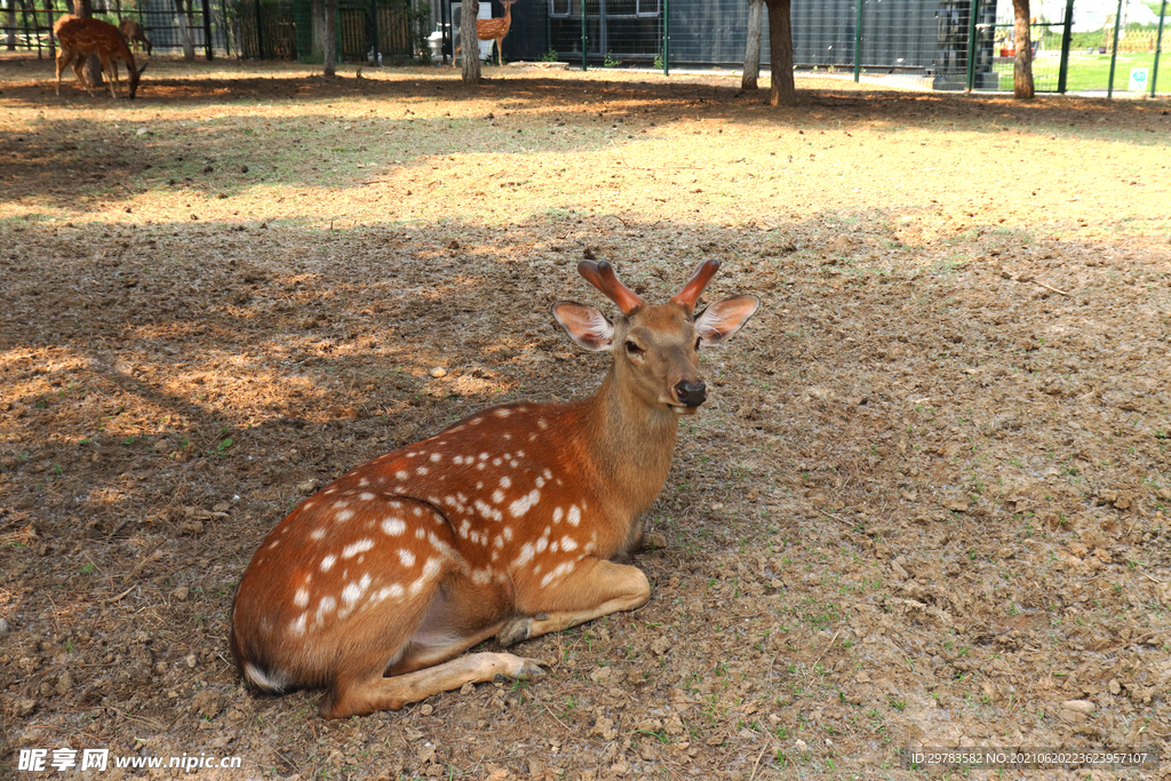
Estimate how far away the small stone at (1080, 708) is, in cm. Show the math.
Endpoints: (1060, 707), (1096, 707)
Physical size ≈ 11.7 cm
Size in the image = 1096 - 1060 = 36 px
Focal length ≈ 920 px
Distance from the camera = focal length · physical size / size in the image = 920 · 11.7 / 36 = 299.0 cm
